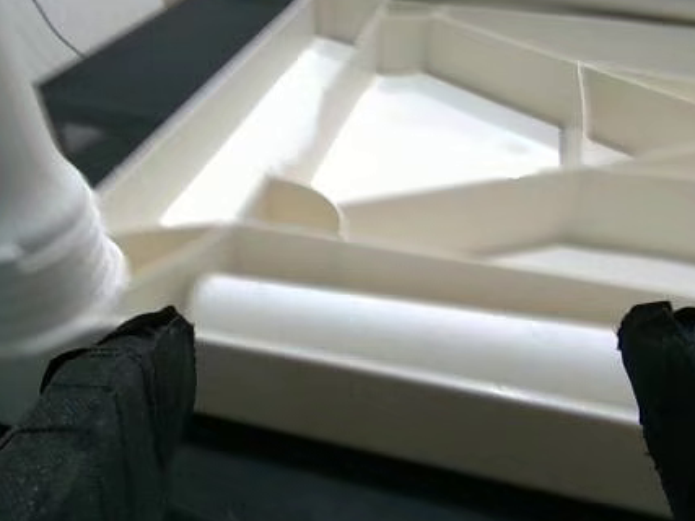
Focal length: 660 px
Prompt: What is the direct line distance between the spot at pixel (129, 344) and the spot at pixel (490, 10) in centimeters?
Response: 33.1 centimetres

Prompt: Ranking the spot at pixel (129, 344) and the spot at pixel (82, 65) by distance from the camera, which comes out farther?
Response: The spot at pixel (82, 65)

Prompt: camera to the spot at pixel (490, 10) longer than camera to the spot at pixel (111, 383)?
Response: Yes

